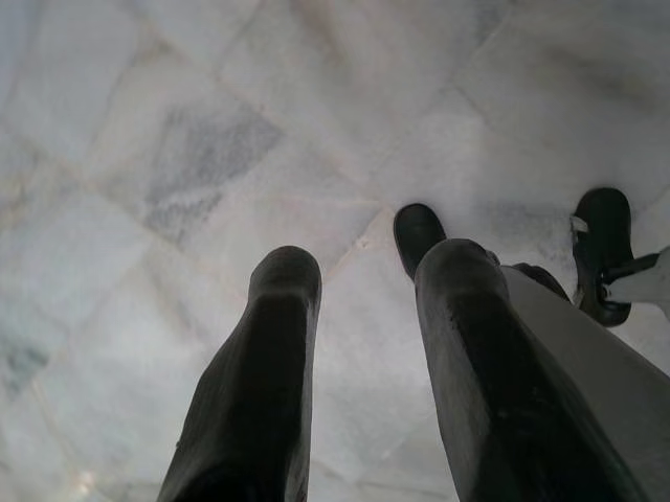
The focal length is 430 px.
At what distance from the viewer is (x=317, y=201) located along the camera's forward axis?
0.611 metres

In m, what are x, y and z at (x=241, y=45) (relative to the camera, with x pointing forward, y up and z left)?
(0.588, 0.287, 0.134)

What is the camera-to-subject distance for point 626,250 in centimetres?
53.6

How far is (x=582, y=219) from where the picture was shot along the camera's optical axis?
0.569 metres

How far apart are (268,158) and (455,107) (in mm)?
266

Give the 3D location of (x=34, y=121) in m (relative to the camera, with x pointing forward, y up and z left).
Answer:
(0.641, 0.198, 0.458)

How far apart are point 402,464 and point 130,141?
2.102ft

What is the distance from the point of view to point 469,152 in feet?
1.899

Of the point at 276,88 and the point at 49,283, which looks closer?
the point at 276,88

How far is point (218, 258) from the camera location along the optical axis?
25.40 inches

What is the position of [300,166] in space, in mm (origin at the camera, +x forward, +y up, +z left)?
(606, 121, 53)

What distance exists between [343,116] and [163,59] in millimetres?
270

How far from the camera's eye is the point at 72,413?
2.387 feet

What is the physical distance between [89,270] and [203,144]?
276 mm

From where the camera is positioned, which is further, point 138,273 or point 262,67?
point 138,273

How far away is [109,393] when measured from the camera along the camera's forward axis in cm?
71.1

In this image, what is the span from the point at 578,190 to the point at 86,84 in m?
0.713

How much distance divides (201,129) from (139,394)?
17.38 inches

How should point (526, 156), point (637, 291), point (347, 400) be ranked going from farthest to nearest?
point (347, 400)
point (526, 156)
point (637, 291)

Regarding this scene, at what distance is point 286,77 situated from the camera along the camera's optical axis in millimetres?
588

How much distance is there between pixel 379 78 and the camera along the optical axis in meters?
0.575

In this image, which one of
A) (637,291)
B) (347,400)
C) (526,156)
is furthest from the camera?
(347,400)
